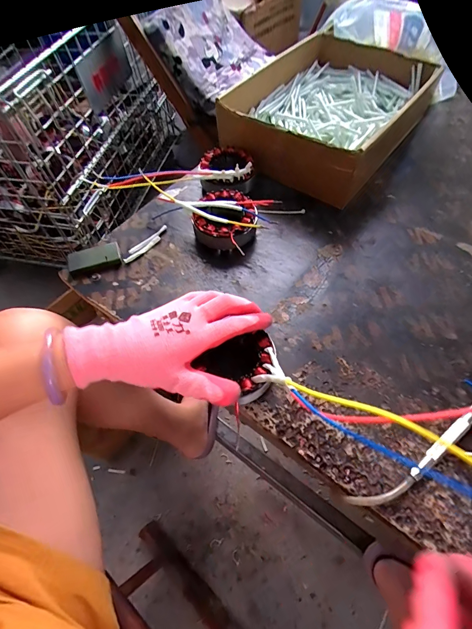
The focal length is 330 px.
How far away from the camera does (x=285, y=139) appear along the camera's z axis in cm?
45.2

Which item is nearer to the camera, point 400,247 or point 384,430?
point 384,430

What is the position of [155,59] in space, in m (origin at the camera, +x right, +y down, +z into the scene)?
(-0.220, -0.701, 0.894)

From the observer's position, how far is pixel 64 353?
0.27 meters

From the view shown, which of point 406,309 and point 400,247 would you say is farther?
point 400,247

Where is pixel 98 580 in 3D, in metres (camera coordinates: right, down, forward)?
(-0.149, 0.287, 0.352)

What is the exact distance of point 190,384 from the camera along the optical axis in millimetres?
282

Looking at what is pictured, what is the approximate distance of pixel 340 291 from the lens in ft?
1.34

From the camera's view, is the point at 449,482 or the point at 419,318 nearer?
the point at 449,482

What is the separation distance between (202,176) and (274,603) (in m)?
0.83

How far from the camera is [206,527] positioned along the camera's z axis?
0.75 metres

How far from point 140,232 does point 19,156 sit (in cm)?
66.8

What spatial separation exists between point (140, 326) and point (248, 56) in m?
1.16

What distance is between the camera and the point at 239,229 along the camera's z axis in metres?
0.42

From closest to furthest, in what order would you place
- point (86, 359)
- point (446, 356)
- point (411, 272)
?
point (86, 359), point (446, 356), point (411, 272)

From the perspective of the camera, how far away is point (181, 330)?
295mm

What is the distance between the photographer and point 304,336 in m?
0.38

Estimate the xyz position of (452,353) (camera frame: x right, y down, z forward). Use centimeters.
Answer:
(24.1, 4.4, 36.2)

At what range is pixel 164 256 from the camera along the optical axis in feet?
1.46

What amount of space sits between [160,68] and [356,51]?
1.890 feet

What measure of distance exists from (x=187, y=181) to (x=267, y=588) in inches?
32.12

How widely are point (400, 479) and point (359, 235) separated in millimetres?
304

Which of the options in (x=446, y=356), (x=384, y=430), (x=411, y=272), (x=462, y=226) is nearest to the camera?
(x=384, y=430)
